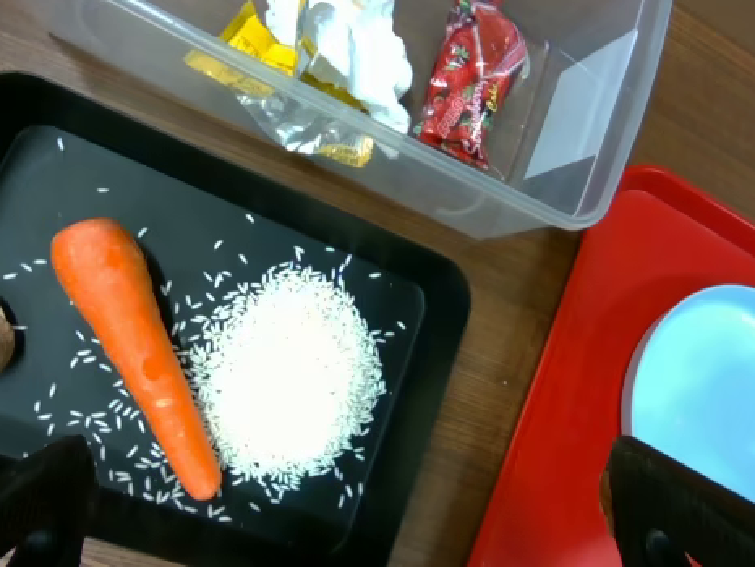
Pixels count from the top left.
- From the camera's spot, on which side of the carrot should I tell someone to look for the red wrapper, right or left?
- right
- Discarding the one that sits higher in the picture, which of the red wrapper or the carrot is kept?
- the carrot
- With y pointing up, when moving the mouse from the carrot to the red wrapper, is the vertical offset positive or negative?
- positive
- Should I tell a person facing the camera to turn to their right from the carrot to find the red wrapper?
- no
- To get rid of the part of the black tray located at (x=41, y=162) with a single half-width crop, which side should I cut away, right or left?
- left
